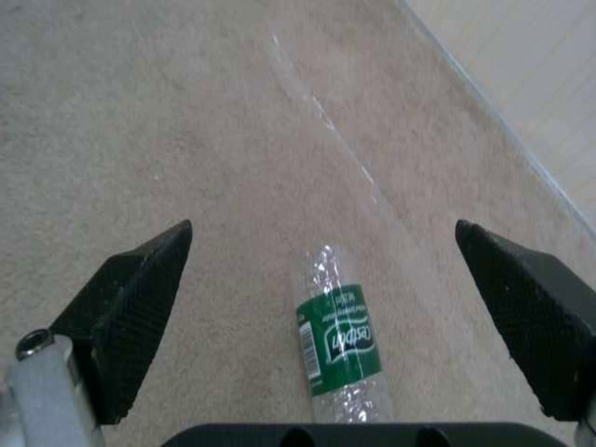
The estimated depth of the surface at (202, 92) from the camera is 34.5 centimeters.
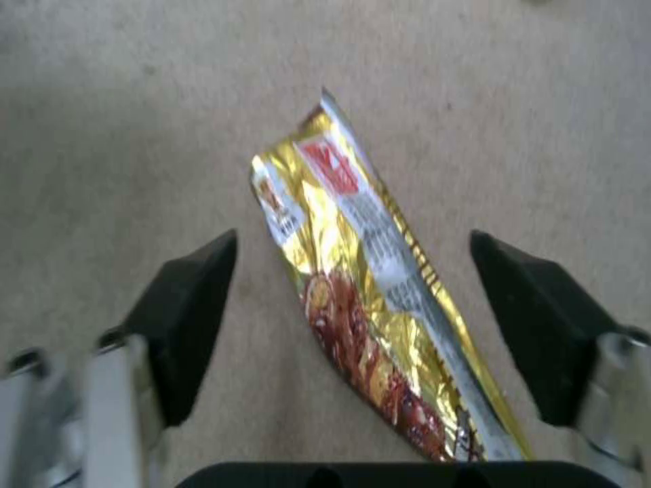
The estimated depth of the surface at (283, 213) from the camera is 15.9 centimeters.
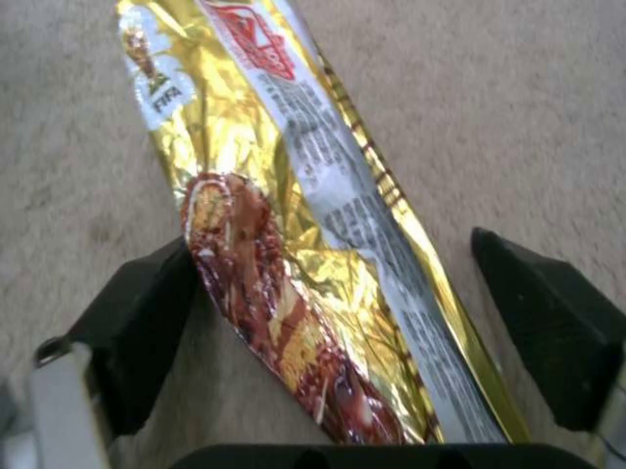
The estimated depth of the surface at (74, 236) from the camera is 11.7 centimeters.
